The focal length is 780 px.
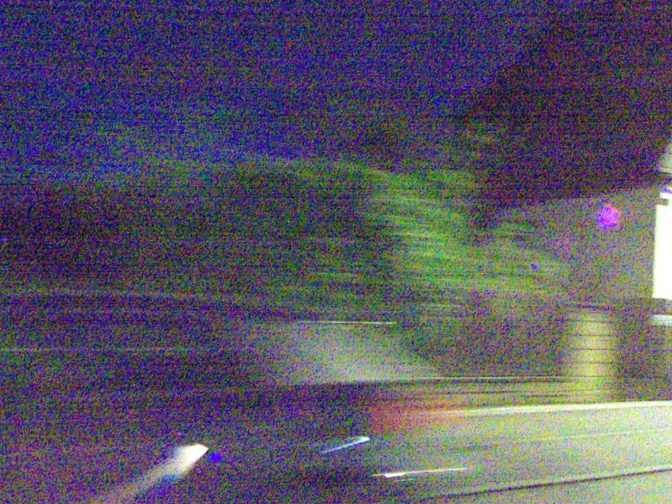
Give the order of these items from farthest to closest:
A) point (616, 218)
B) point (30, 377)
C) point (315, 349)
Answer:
point (616, 218), point (30, 377), point (315, 349)

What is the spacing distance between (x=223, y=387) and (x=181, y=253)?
18.3ft

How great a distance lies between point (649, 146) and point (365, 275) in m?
9.93

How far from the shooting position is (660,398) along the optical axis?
11.0 meters

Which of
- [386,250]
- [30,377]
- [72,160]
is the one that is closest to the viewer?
[30,377]

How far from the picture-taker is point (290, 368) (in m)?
3.67

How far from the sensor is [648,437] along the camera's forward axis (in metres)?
7.99

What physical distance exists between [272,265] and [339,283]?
796 mm

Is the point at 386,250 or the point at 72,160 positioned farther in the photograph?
the point at 386,250

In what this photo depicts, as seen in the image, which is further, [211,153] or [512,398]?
[512,398]

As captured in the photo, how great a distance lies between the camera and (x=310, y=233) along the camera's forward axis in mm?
8970

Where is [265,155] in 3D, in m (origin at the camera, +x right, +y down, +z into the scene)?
(-0.77, -1.03, 9.02)

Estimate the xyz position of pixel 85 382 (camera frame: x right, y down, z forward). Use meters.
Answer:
(-1.03, 0.52, 3.34)

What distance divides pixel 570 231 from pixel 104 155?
12.7m

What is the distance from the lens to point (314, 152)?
30.9 ft

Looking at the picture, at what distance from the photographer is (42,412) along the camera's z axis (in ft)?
10.5

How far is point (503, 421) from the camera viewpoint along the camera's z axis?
880 cm

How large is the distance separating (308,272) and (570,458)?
3478 mm

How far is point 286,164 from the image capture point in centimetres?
906

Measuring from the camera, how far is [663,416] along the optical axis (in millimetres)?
9295

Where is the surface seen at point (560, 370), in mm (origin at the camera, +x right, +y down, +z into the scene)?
(3153, 1594, 10547)

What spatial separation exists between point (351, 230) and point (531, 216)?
11.7 metres

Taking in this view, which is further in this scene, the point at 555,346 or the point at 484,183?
the point at 484,183
